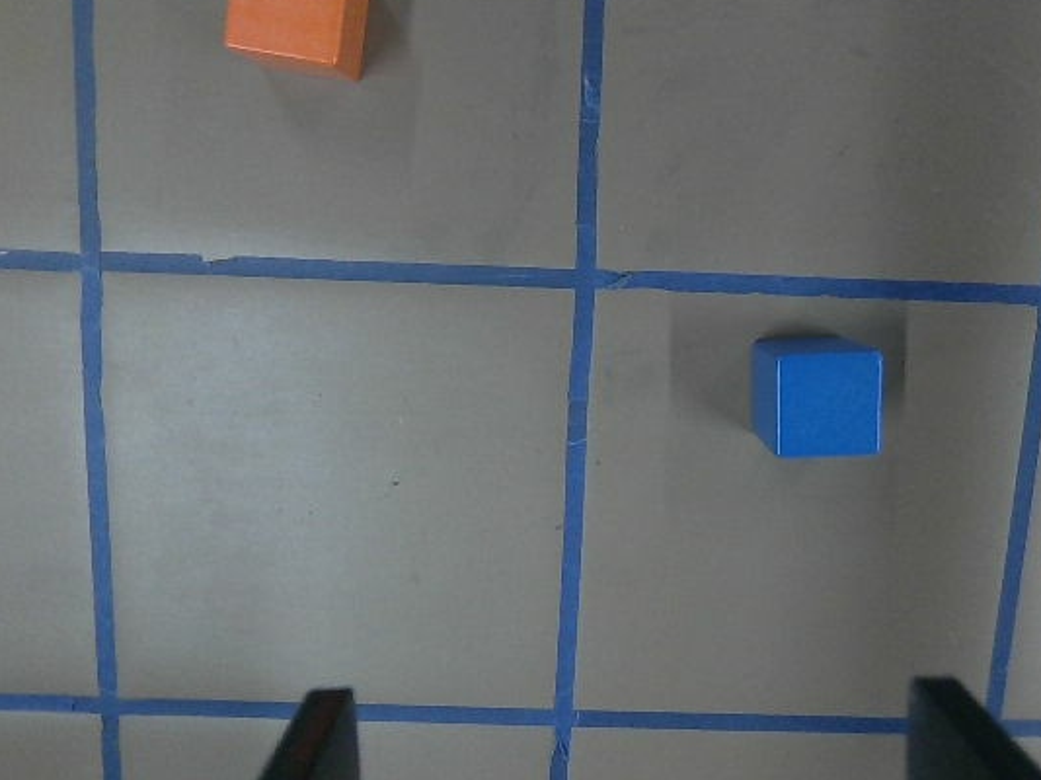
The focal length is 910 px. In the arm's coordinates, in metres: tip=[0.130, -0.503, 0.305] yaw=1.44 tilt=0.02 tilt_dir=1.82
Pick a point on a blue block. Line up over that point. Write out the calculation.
Blue block: pixel (813, 385)
Spot straight below the gripper: (572, 428)
Gap right in the picture ~ 0.109 m
Gap up in the picture ~ 0.025 m
Picture right, in the arm's axes = (cos(yaw), sin(yaw)) = (cos(1.44), sin(1.44)) = (0.130, 0.991)
Picture up, in the arm's axes = (-sin(yaw), cos(yaw)) = (-0.991, 0.130)
Move = gap right * picture right + gap up * picture up = 0.109 * (0.130, 0.991) + 0.025 * (-0.991, 0.130) = (-0.011, 0.111) m
New position = tip + move = (0.130, -0.503) + (-0.011, 0.111) = (0.119, -0.392) m
Length of the move = sqrt((-0.011)**2 + 0.111**2) = 0.112 m
Lined up already (within 0.02 m)? 0.112 >= 0.02, so no
